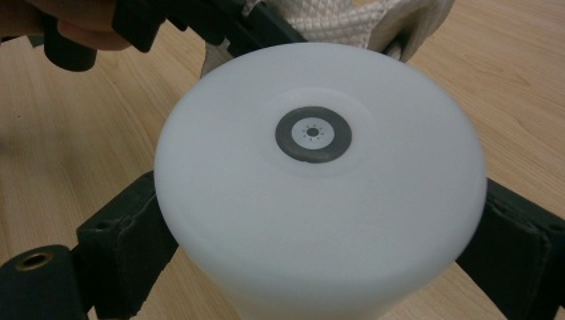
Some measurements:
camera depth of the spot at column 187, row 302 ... 6.4 in
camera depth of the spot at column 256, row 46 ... 4.2 in
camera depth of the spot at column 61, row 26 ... 5.0 in
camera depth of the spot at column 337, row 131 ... 2.6 in
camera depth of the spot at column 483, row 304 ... 6.0 in
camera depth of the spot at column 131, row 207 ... 2.6 in
